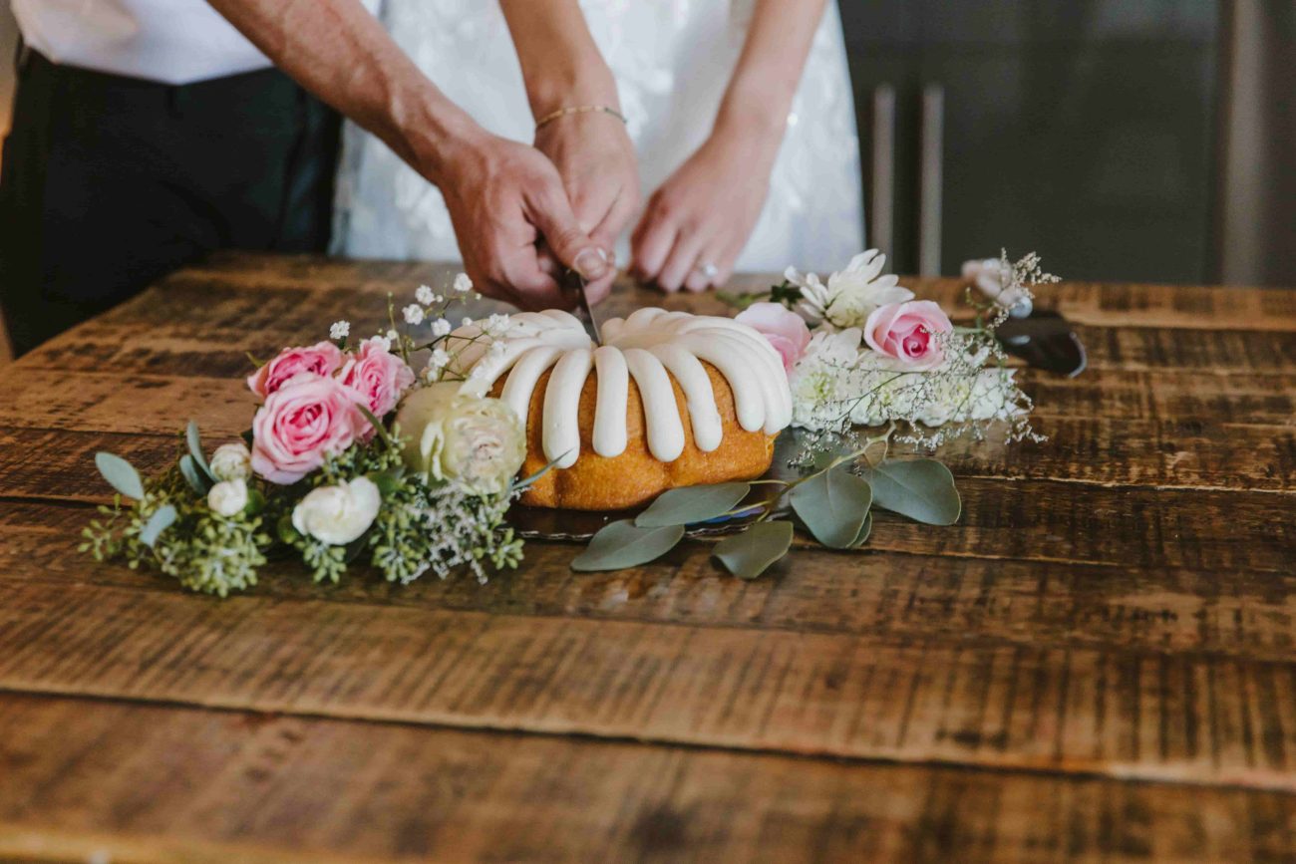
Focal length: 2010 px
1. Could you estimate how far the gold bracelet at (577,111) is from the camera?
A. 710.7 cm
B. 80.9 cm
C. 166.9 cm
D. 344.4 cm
C
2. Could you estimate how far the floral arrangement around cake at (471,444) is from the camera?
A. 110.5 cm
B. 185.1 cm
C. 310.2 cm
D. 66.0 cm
A
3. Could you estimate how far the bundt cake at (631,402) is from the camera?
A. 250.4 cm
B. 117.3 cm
B
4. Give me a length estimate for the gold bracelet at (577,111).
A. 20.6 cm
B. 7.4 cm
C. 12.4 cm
B
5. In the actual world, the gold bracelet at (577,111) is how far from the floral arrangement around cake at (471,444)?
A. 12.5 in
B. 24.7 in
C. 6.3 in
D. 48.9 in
B
